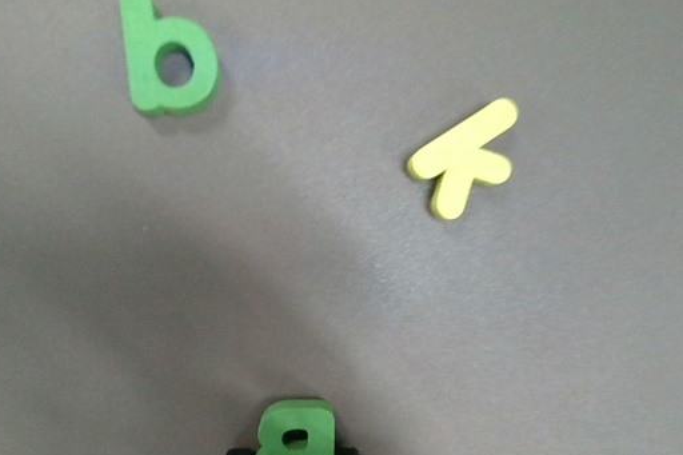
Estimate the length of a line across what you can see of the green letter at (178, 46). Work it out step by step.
Actual size ≈ 2.3 cm
Endpoints: (126, 52), (211, 43)
Size in pixels = √((211 - 126)² + (52 - 43)²) = 85 px
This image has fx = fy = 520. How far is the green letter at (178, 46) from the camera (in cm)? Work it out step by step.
Distance = focal length × actual size / size in pixels = 520 × 2.3 / 85 = 14.1 cm
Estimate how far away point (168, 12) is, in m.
0.143
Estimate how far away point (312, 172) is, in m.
0.149
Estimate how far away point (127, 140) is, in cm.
14.5
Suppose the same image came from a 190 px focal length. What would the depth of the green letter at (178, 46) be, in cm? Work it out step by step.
Distance = focal length × actual size / size in pixels = 190 × 2.3 / 85 = 5.1 cm
